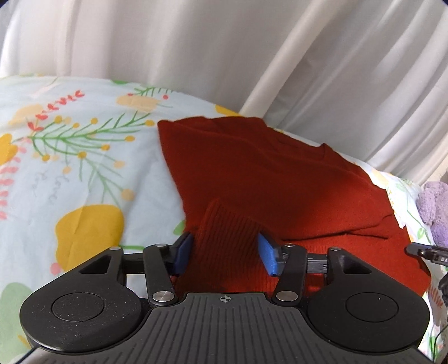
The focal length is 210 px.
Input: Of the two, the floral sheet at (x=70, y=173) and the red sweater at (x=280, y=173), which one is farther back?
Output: the red sweater
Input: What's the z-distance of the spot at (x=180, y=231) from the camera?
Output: about 18.9cm
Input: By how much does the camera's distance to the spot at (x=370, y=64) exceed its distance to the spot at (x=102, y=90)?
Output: about 6.3cm
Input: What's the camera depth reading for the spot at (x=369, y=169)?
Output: about 48.9cm
